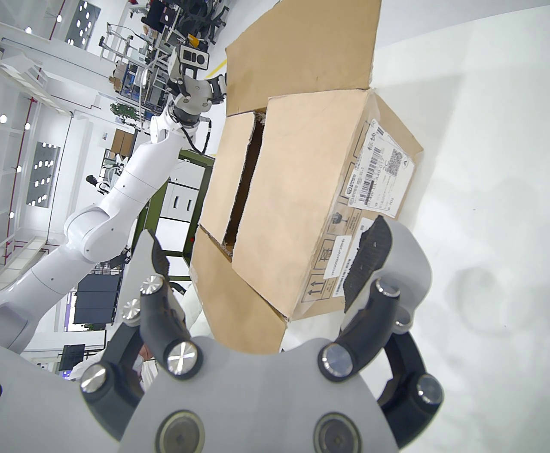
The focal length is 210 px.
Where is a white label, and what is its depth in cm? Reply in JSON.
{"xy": [378, 167], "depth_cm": 21.1}
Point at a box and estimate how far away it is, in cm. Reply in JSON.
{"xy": [296, 172], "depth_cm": 22.1}
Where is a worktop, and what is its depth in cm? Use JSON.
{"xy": [473, 129], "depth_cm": 22.3}
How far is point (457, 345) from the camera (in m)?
0.208
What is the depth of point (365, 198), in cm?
21.5
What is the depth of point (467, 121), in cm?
22.9
